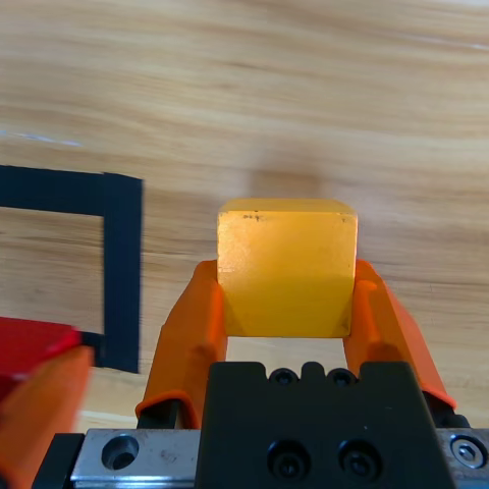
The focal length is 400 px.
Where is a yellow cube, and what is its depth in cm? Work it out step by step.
Location: (285, 250)
Opposite edges: (218, 268), (355, 268)
Apparent size = 355 - 218 = 137 px
True size ~ 4.0 cm
Depth = focal length * true size / apparent size = 400 * 4.0 / 137 = 11.7 cm
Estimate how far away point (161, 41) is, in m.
0.168
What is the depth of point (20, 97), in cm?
17.8
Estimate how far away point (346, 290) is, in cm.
12.0
